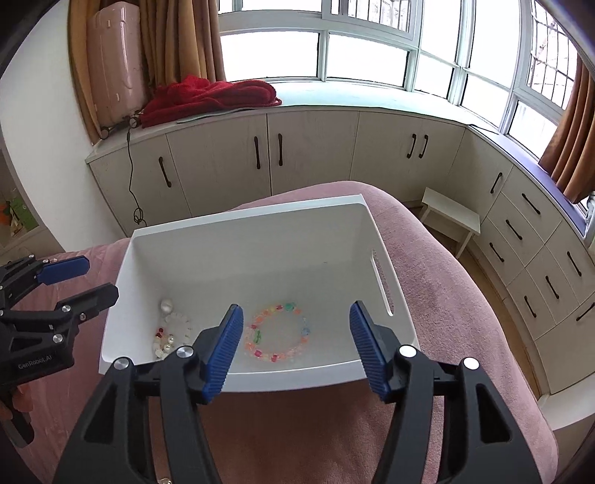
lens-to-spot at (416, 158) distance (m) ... 0.960
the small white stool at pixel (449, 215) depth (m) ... 0.920
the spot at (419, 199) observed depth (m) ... 1.183
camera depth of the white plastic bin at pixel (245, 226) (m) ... 0.245
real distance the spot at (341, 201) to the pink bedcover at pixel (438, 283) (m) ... 0.176
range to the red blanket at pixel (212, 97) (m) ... 0.618
